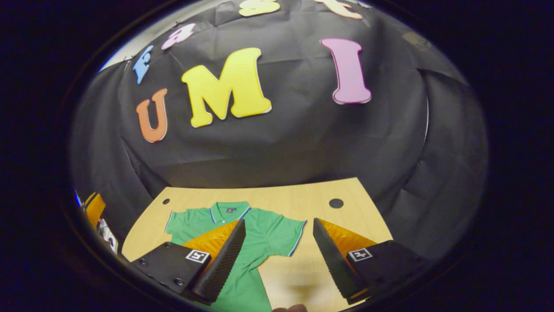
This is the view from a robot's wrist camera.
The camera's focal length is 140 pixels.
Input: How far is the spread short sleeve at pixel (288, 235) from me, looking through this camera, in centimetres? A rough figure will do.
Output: 36
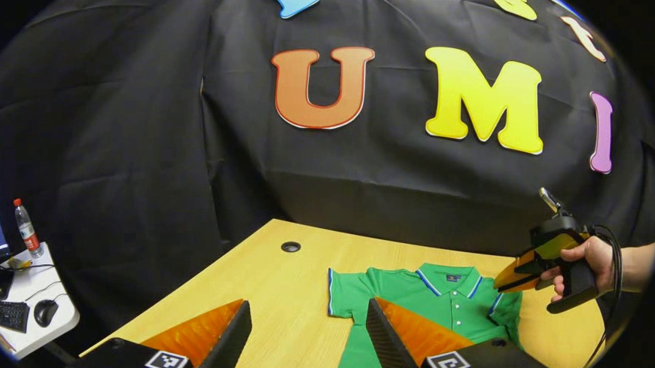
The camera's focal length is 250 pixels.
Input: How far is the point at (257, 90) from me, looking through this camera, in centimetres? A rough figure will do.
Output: 64
